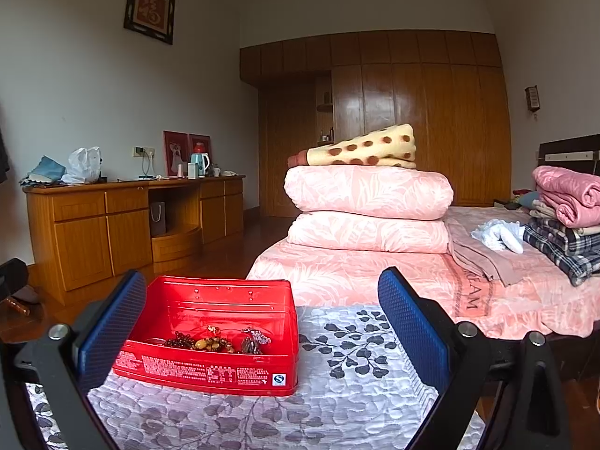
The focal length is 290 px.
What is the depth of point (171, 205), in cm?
248.4
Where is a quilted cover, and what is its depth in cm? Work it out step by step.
Position in the image: (354, 188)
Opposite edges: (367, 215), (370, 166)
Apparent size = √((370 - 367)² + (215 - 166)²) = 49 px
Real size ≈ 18.1 cm
Depth = focal length × real size / apparent size = 290 × 18.1 / 49 = 107.1 cm
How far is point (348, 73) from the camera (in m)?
3.356
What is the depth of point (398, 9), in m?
2.966
